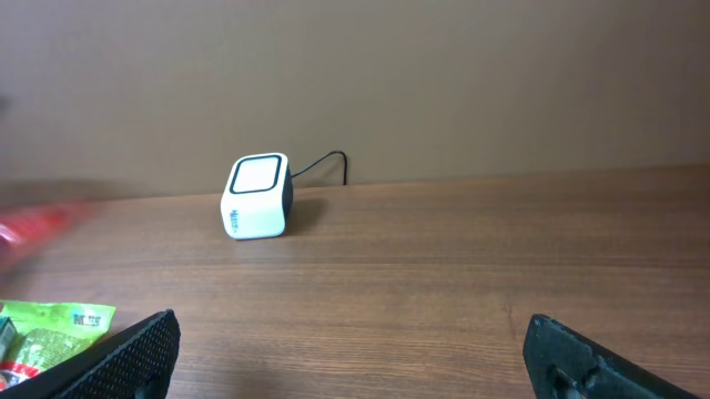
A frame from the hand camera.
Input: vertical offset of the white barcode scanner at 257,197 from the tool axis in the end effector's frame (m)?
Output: Down 0.134 m.
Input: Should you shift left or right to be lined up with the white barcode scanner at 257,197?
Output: Left.
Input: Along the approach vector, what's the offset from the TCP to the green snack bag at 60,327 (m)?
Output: 0.202 m.
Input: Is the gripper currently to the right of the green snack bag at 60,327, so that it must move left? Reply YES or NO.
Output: YES.
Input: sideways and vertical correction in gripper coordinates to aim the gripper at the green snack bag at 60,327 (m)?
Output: Left 0.298 m, down 0.200 m.
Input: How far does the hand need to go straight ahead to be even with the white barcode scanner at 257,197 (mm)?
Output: 379 mm.
